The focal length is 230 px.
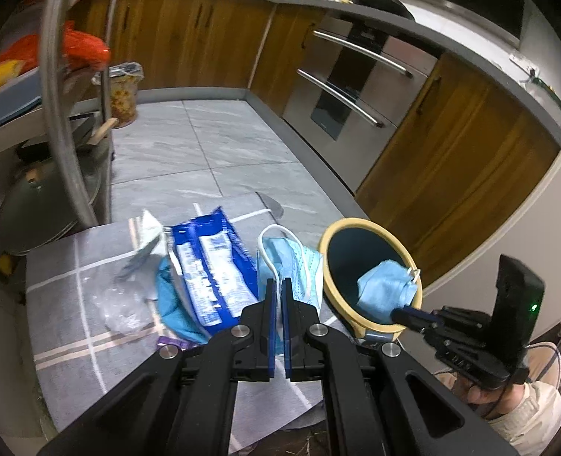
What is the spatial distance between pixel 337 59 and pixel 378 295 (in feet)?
2.976

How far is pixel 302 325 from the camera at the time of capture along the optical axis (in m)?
0.086

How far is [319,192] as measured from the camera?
0.971 metres

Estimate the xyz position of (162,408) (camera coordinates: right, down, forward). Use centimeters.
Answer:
(-3.2, 4.9, 4.1)

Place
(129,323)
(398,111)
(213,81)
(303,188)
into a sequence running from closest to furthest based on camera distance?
1. (129,323)
2. (398,111)
3. (303,188)
4. (213,81)

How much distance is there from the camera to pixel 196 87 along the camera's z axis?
3.807ft

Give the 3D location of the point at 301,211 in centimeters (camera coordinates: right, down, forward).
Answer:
(7.9, -6.2, 85.2)

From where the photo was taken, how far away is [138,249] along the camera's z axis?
1.055 feet

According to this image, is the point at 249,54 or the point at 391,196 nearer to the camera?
the point at 391,196

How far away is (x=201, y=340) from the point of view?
25.2 centimetres

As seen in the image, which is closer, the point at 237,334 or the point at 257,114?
the point at 237,334

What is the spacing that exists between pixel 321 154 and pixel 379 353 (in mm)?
958

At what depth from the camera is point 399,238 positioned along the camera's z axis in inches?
27.52

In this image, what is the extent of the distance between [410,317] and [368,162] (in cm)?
66.9

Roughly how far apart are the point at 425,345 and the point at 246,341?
2.356ft

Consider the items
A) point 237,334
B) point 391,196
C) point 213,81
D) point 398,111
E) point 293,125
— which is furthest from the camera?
point 213,81

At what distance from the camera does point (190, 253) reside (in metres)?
0.273

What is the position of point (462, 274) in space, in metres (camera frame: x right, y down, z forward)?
(0.454, 0.113, 0.428)

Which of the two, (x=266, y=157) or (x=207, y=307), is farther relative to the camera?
(x=266, y=157)

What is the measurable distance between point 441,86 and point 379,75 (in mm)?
232

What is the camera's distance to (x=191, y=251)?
27.4cm

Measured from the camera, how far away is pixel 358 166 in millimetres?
789

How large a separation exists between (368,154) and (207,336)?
744 mm
